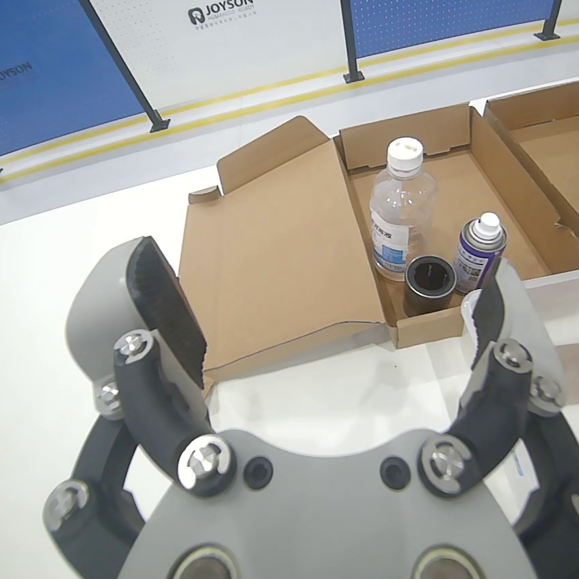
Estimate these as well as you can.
How much jaw opening does the black cylinder at pixel (428, 291) require?
Answer:
0.048 m.
how far apart the spray can at pixel (483, 236) and the bottle at pixel (404, 191)
Answer:
0.089 m.
Measure the width of the bottle at pixel (404, 191) from the image.
Answer:
0.060 m.
